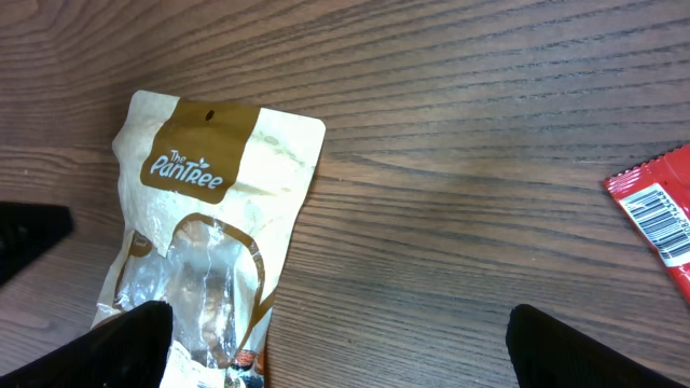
> After trading the spots of the red packet at [650, 189] and the tan packet at [217, 157], which way would the red packet at [650, 189] have moved in the picture, right or left?
Left.
> If the camera had to dodge the tan packet at [217, 157], which way should it dodge, right or left?
Right.
> Which direction in the picture, left or right, would the barcode at [660, 219] travel if it were pushed directly toward the gripper?
Left.
> Suppose the image is mirrored top-to-bottom; is the tan packet at [217, 157] then positioned lower in it than the barcode at [660, 219]?
Yes.
> If you read the image row by row starting at the bottom edge, which of the tan packet at [217, 157] or the barcode at [660, 219] comes up first?
The barcode.
